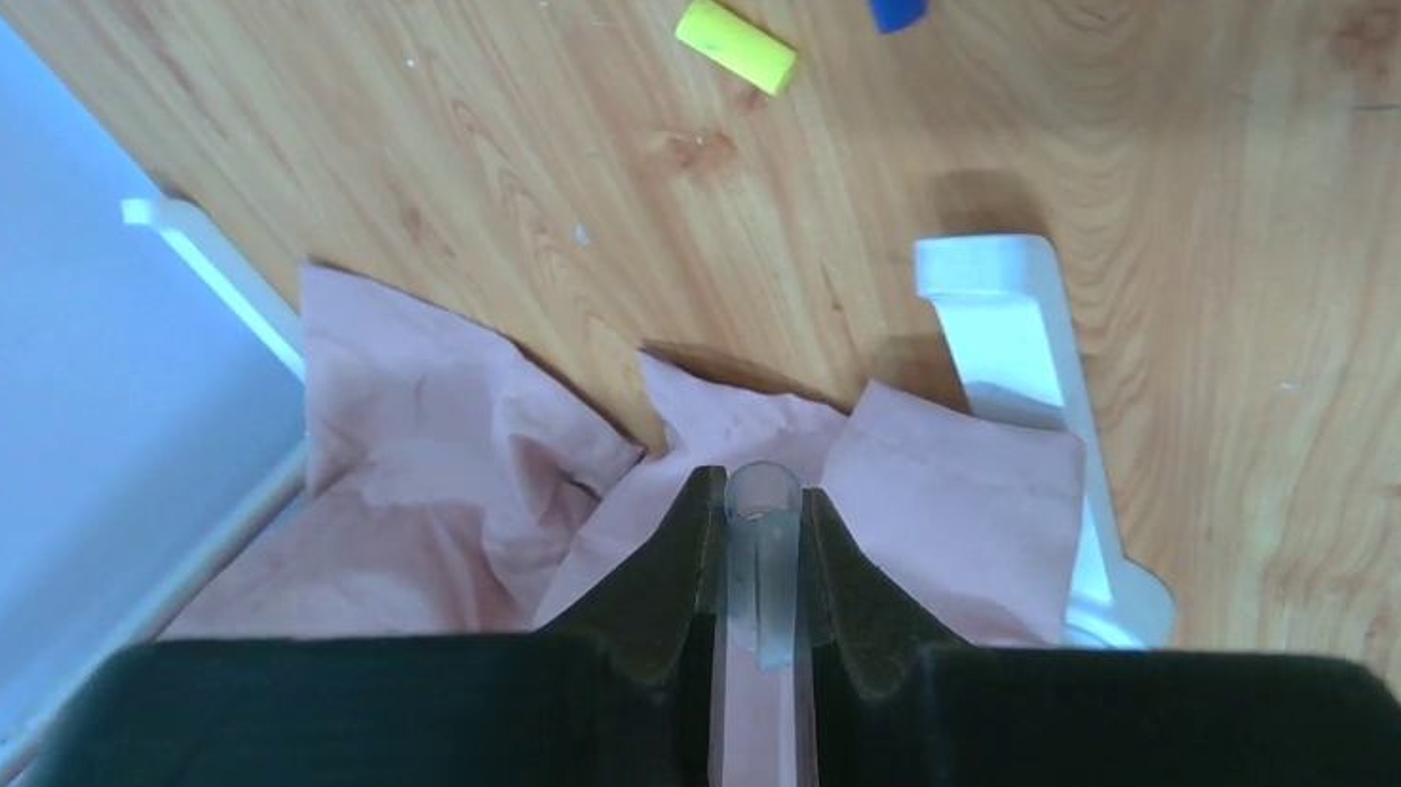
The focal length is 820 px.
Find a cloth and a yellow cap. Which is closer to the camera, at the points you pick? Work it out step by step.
Cloth: at (962, 531), depth ~ 24.3 cm
Yellow cap: at (710, 31), depth ~ 20.8 cm
Compare the depths: 20.8 < 24.3
Answer: yellow cap
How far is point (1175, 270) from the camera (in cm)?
20.4
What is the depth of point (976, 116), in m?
0.20
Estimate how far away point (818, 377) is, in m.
0.31
